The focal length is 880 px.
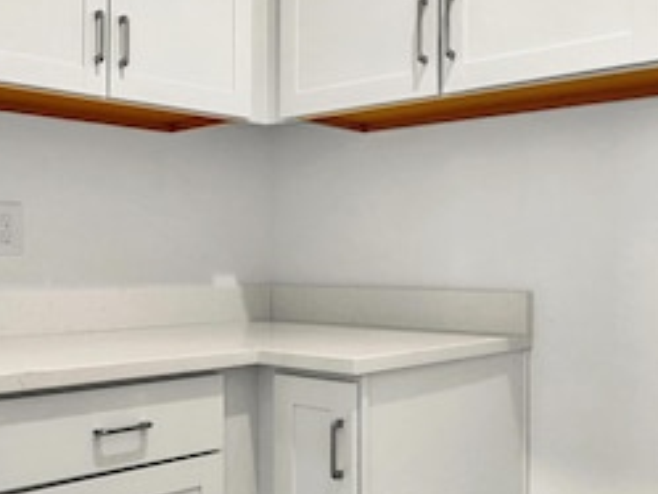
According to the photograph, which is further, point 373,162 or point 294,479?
point 373,162

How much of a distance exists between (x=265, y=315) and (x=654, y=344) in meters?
1.15

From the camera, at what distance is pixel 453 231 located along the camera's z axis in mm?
2218

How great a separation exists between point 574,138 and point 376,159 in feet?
1.87

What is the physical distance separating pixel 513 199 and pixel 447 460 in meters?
0.65

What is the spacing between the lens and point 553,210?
2.03m

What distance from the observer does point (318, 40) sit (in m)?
2.09

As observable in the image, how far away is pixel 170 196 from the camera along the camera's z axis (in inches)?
94.7

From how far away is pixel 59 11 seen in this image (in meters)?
1.79

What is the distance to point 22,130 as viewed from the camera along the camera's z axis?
211 cm

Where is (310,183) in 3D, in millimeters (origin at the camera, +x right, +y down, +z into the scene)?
(-52, -181, 2552)

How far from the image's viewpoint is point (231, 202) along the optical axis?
2.56m

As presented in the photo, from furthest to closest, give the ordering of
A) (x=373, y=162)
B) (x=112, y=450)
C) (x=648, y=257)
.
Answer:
(x=373, y=162) → (x=648, y=257) → (x=112, y=450)

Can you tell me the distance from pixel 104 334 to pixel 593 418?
119cm

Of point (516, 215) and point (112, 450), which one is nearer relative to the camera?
point (112, 450)

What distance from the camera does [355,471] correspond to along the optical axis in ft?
5.45

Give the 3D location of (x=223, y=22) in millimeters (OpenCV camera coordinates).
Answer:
(-245, -520, 2068)

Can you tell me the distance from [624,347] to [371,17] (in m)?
0.92

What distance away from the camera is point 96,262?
224cm

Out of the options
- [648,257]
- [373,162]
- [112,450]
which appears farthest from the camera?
[373,162]

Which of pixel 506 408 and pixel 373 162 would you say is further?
pixel 373 162

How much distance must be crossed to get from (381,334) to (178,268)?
0.62 meters

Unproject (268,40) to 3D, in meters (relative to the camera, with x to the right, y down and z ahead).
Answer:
(-0.15, -0.50, 2.17)
